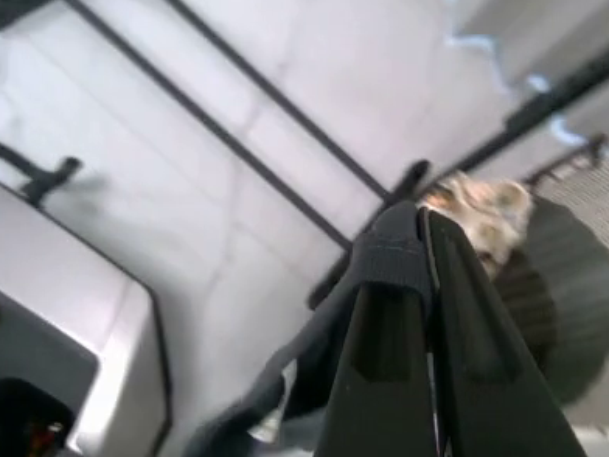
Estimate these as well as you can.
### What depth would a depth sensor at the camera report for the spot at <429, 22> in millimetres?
1215

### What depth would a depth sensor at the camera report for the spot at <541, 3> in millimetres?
1059

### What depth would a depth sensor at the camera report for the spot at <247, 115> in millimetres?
1009

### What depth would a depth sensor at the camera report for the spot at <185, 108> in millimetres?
973

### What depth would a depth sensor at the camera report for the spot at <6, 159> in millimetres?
850

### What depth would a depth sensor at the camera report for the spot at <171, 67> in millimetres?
989

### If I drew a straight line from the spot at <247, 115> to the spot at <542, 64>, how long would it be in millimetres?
711

